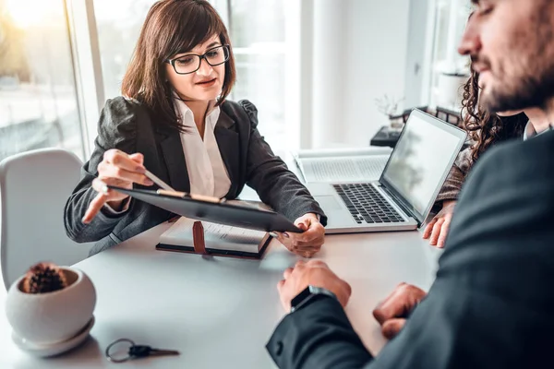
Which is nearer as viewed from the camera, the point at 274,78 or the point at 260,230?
the point at 260,230

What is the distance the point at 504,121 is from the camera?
4.27 ft

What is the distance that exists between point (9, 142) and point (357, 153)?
144 cm

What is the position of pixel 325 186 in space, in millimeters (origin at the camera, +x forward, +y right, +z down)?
(1504, 154, 7)

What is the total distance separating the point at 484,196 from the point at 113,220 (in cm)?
86

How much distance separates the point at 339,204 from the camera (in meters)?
1.33

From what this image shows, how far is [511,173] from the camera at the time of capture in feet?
1.51

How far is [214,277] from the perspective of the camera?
3.09 ft

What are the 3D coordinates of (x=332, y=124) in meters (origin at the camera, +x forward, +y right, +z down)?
(3.81, 0.45, -0.49)

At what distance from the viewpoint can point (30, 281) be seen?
2.22ft

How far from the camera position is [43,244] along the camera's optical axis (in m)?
1.38

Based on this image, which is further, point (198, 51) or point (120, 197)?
point (198, 51)

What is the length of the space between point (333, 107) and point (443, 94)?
3.54 ft

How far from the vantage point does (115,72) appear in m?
2.46

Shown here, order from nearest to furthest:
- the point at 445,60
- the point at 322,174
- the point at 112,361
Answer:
the point at 112,361
the point at 322,174
the point at 445,60

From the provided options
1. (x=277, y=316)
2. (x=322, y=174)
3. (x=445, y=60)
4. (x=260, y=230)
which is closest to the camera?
(x=277, y=316)

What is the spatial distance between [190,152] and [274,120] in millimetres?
2873

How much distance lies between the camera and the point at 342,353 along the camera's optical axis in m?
0.58

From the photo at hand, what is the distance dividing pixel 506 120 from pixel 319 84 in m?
2.47

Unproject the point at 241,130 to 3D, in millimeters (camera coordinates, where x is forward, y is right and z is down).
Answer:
(1521, -115, -174)

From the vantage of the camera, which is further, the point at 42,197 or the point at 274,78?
the point at 274,78

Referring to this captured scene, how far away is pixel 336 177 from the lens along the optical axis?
1613 mm

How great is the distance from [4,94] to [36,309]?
1551mm
